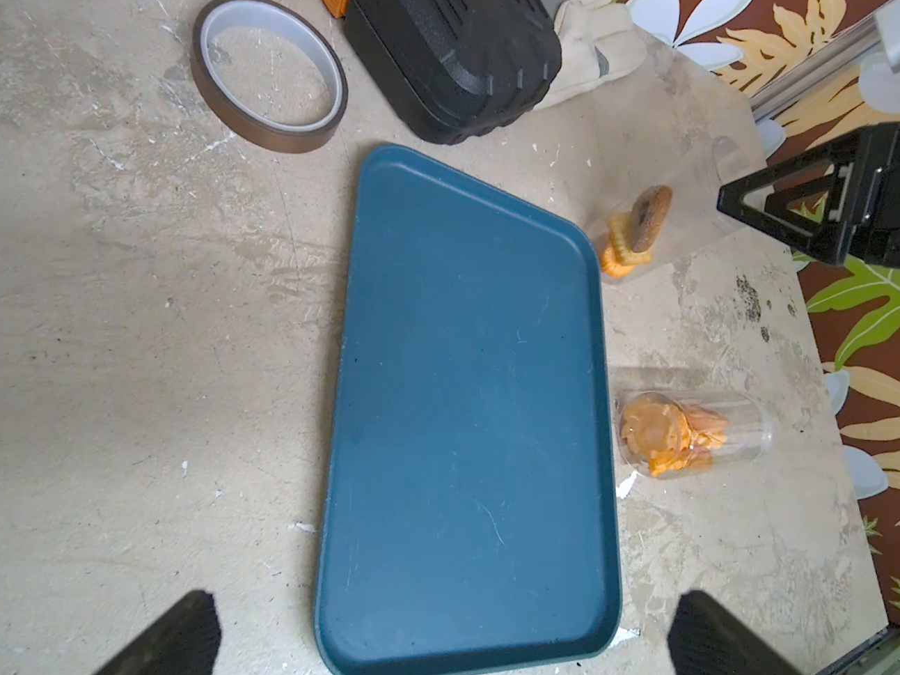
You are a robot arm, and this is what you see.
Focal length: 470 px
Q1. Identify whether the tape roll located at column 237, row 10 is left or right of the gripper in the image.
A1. left

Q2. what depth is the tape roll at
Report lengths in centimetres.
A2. 29 centimeters

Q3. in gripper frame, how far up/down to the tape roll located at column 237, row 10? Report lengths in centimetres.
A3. up 14 centimeters

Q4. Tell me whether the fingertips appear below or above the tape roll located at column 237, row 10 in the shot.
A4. below

